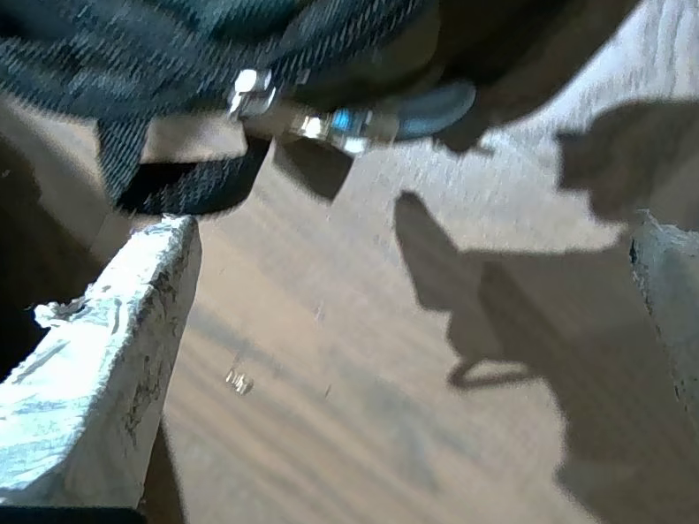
**In terms of distance to the camera, which is greater: the point at (615,102) or the point at (292,170)?
Options: the point at (615,102) | the point at (292,170)**
the point at (292,170)

**What's the depth of the point at (637,398) in this frame?
Options: 44cm | 26cm | 15cm**
26cm

**So how far is the point at (545,378) from the point at (637,398)?
Options: 2cm | 3cm | 1cm | 4cm**
4cm

**Estimate the camera's range to the point at (546,314).
Options: 26cm | 13cm | 6cm**
26cm

